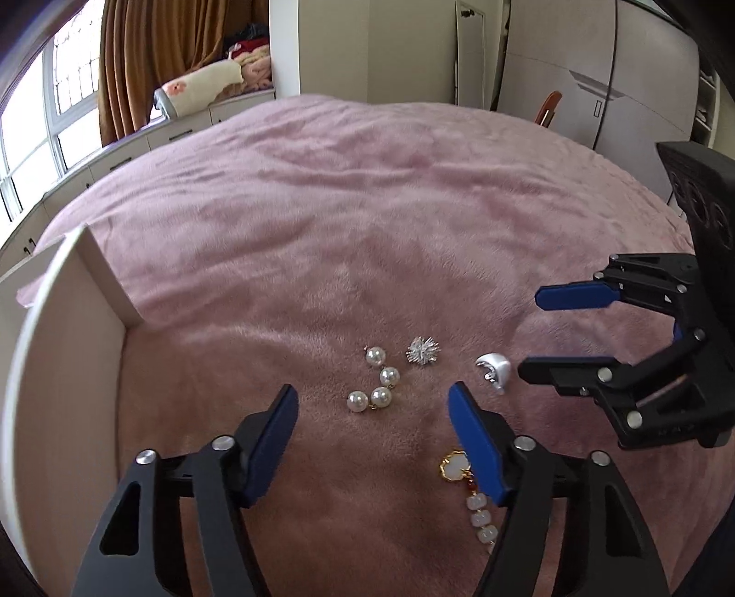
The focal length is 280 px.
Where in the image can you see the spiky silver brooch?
[423, 352]

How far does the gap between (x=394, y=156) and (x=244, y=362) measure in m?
0.29

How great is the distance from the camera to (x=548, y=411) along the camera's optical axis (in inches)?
5.81

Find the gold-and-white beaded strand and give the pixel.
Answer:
(464,478)

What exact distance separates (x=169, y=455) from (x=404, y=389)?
0.15 meters

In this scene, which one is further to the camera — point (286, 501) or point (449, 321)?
point (449, 321)

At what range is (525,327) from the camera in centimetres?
18.1

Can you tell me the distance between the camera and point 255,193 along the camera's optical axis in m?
0.28

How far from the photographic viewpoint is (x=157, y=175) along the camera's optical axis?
33.8 centimetres

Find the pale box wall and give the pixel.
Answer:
[69,368]

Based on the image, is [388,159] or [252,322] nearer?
[252,322]

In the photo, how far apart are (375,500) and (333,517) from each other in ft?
0.07

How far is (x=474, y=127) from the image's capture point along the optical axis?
60.3 cm

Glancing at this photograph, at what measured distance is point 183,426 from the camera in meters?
0.13

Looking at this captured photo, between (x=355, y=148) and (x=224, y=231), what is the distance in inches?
8.06

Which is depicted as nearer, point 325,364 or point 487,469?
point 487,469

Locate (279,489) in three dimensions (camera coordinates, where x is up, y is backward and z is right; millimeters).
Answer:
(-86, -117, -45)

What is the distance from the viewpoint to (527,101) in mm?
1483

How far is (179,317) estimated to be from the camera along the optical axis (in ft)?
0.59

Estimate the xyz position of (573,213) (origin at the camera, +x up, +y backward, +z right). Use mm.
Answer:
(112, -231, 218)
